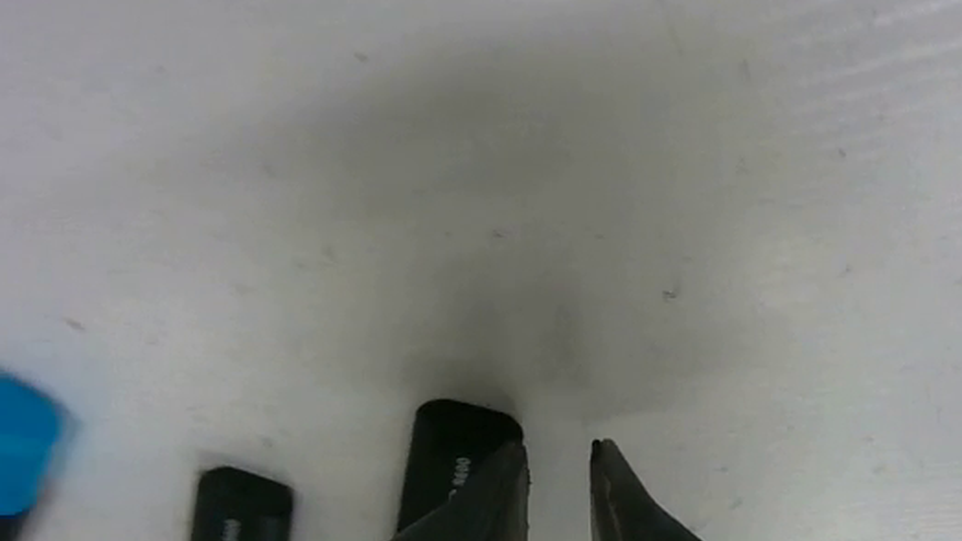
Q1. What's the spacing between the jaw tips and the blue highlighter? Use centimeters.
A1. 12.7 centimeters

